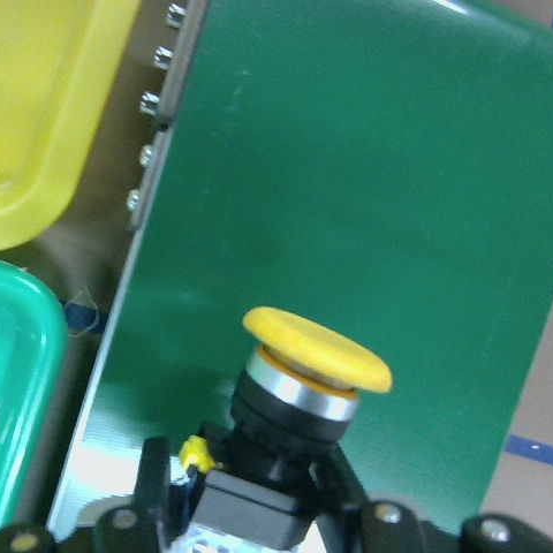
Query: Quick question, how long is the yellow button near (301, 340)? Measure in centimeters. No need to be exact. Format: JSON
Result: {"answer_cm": 4}
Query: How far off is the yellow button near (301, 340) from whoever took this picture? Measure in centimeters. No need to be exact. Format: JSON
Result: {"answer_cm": 13}
